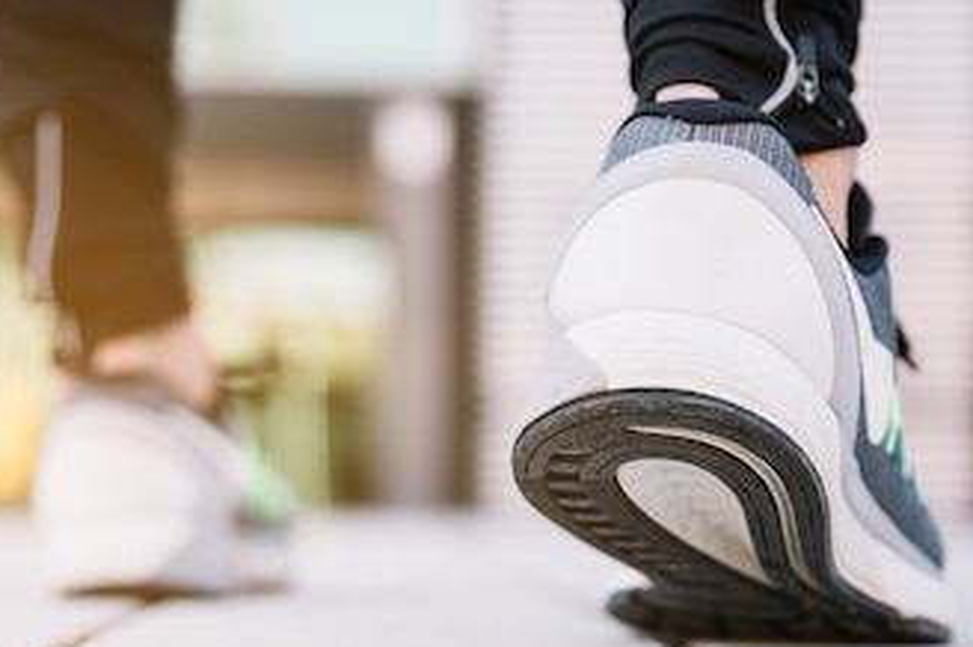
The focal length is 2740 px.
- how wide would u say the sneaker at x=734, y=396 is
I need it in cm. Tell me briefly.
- Something like 10.5cm.
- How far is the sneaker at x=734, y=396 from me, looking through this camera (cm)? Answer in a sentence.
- It's roughly 69.3cm from the lens.
